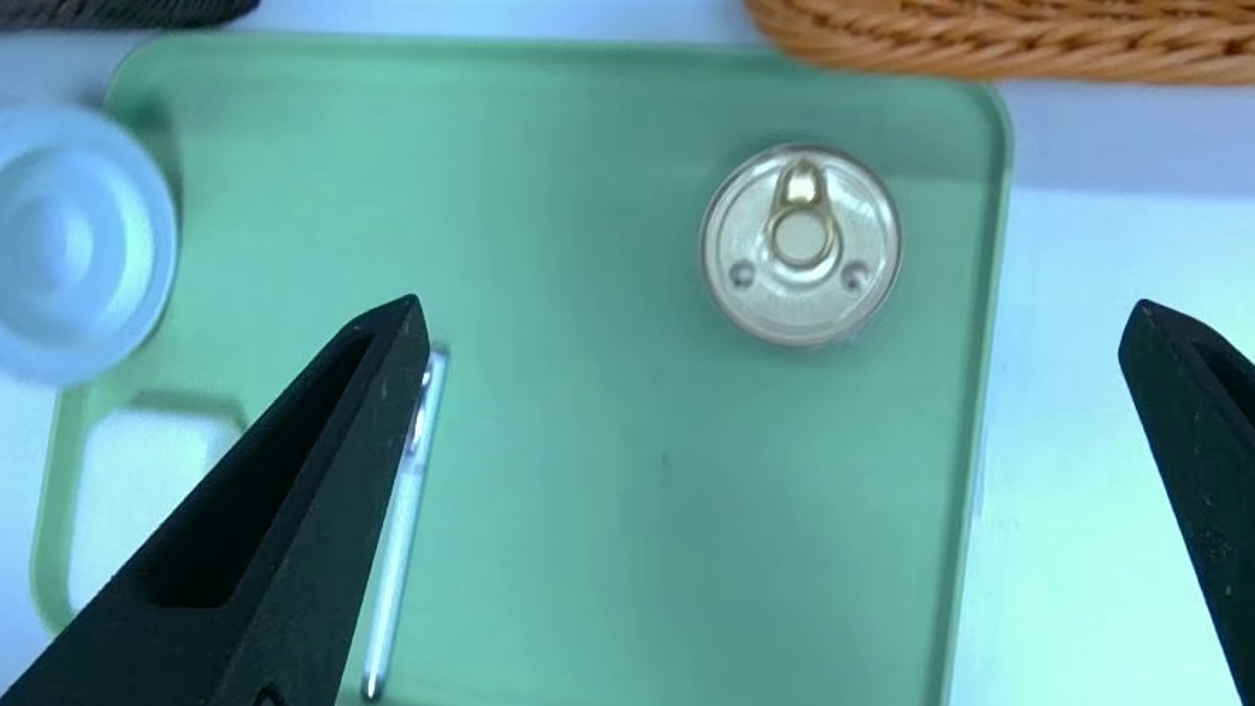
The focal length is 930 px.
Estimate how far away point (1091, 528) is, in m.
0.314
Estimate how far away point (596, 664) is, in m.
0.342
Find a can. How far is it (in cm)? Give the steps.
Location: (800, 226)
Endpoints: (801, 145), (801, 346)
Size in the image = 346 - 145 = 201 px
True size ≈ 6.6 cm
Distance = focal length * true size / size in the image = 930 * 6.6 / 201 = 30.5 cm
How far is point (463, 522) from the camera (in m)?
0.360
